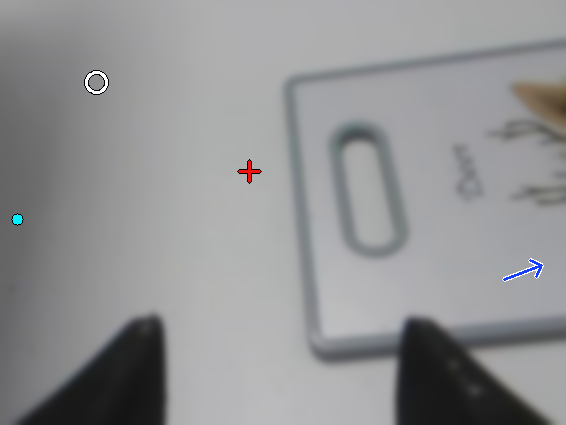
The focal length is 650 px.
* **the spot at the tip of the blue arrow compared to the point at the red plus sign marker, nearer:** the spot at the tip of the blue arrow
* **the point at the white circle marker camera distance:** 50cm
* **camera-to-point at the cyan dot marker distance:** 43cm
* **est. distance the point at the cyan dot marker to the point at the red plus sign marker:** 16cm
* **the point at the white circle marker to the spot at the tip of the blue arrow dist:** 35cm
